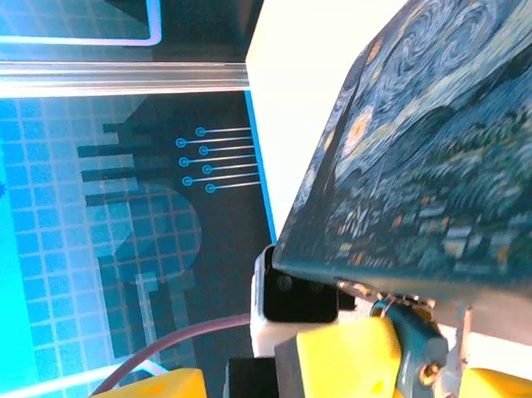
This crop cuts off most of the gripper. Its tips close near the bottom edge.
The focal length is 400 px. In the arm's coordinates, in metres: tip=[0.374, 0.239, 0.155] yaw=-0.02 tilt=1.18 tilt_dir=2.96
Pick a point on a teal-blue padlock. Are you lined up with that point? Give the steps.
Teal-blue padlock: pixel (417, 360)
Spot straight below the gripper: right of the image
Gap right in the image ≈ -0.010 m
Gap up in the image ≈ -0.007 m
Image right, in the arm's axes = (cos(yaw), sin(yaw)) = (cos(-0.02), sin(-0.02)) = (1.000, -0.020)
Image up, in the arm's axes = (-sin(yaw), cos(yaw)) = (0.020, 1.000)
Move = gap right · image right + gap up · image up = -0.010 · (1.000, -0.020) + (-0.007) · (0.020, 1.000) = (-0.010, -0.007) m
Goal = tip + move = (0.374, 0.239) + (-0.010, -0.007) = (0.364, 0.232) m
Length of the move = √((-0.010)² + (-0.007)²) = 0.012 m
Lined up (within 0.02 m)? 0.012 < 0.02, so yes
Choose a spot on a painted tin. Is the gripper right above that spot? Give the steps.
Painted tin: pixel (488, 144)
Spot straight below the gripper: right of the image
Gap right in the image ≈ 0.011 m (measured in the arm's xy plane; from this camera angle, the point appears left of the landing spot)
Gap up in the image ≈ 0.055 m
Image right, in the arm's axes = (cos(yaw), sin(yaw)) = (cos(-0.02), sin(-0.02)) = (1.000, -0.020)
Image up, in the arm's axes = (-sin(yaw), cos(yaw)) = (0.020, 1.000)
Move = gap right · image right + gap up · image up = 0.011 · (1.000, -0.020) + 0.055 · (0.020, 1.000) = (0.012, 0.055) m
Goal = tip + move = (0.374, 0.239) + (0.012, 0.055) = (0.386, 0.294) m
Length of the move = √(0.012² + 0.055²) = 0.056 m
Lined up (within 0.02 m)? 0.056 ≥ 0.02, so no
